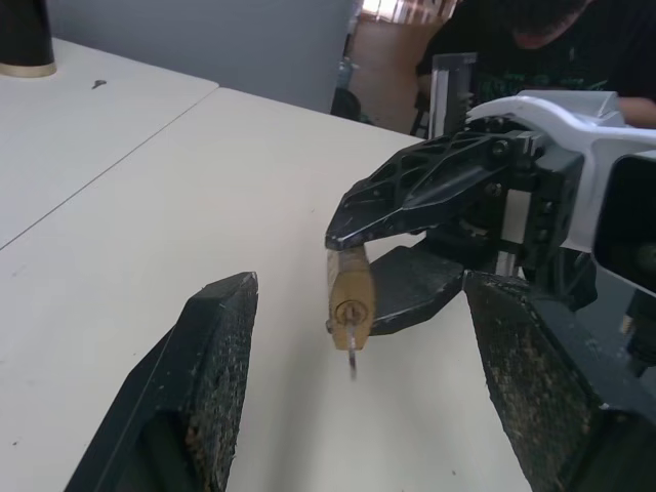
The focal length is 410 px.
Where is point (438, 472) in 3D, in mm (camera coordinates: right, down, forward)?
(56, 115, 204)

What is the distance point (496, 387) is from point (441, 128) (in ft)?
0.340

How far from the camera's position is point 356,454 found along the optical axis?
0.665 ft

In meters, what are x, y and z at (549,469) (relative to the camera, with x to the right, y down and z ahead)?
(0.036, 0.037, 0.066)

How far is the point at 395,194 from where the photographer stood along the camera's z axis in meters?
0.120

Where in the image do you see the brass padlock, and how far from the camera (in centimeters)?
(351, 295), 10.9 centimeters

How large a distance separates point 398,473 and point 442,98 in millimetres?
176

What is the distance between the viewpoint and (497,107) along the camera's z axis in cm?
15.8

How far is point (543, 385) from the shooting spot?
6.7 centimetres

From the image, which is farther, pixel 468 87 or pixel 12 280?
pixel 12 280

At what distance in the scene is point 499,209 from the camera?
0.459 ft

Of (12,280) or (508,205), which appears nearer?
(508,205)

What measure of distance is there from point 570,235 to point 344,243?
0.301ft

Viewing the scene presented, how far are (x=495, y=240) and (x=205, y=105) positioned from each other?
17.64 inches

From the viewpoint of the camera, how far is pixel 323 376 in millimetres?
232

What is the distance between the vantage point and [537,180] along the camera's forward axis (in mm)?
129

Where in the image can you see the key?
(353, 357)

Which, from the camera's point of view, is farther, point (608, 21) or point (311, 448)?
point (608, 21)

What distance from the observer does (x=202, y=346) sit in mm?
66
